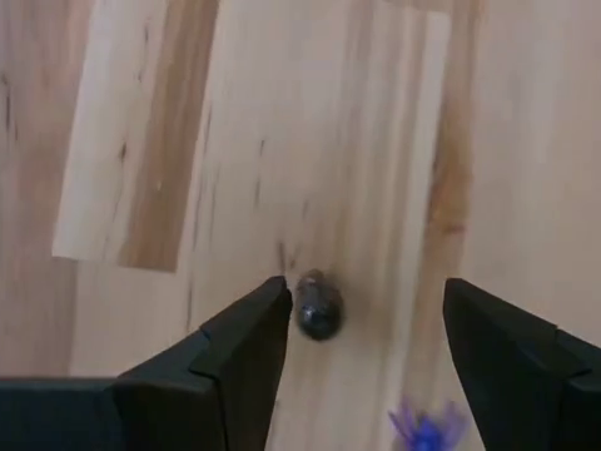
Okay, the point at [209, 142] versus the point at [241, 316]: which one's closer to the camera?
Answer:
the point at [241, 316]
How far is the point at [209, 142] located from the point at [436, 351] in cm?
Answer:
11.2 centimeters
If I drew a straight line from the point at [498, 155] to the point at [322, 155], how long would it be in cm?
Answer:
6.7 centimeters
Using depth, how far is the point at [48, 358] from the point at [508, 43] in cm?
Answer:
20.3 centimeters
